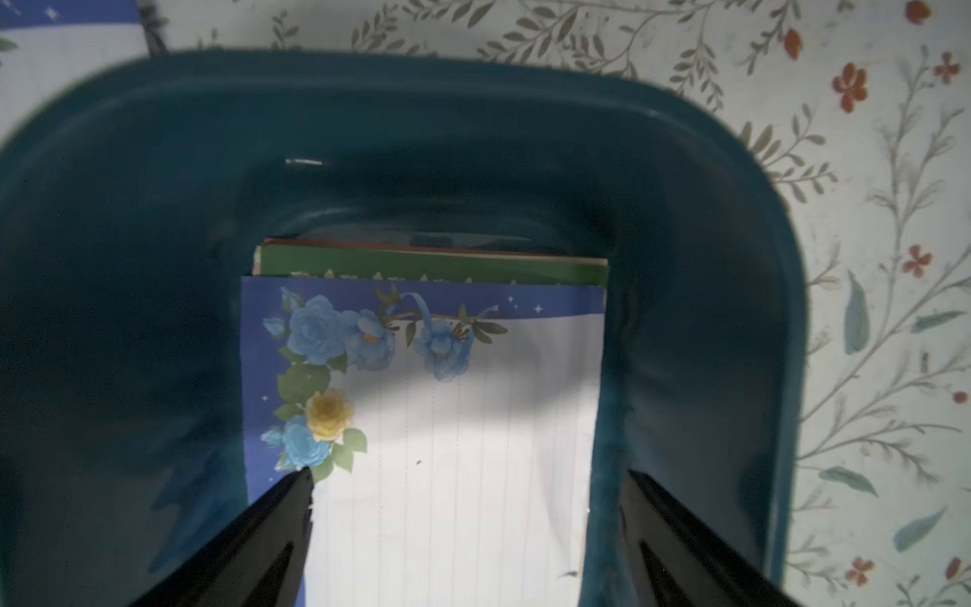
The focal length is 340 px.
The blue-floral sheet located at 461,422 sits 0.035 metres from the gripper's fingertips.
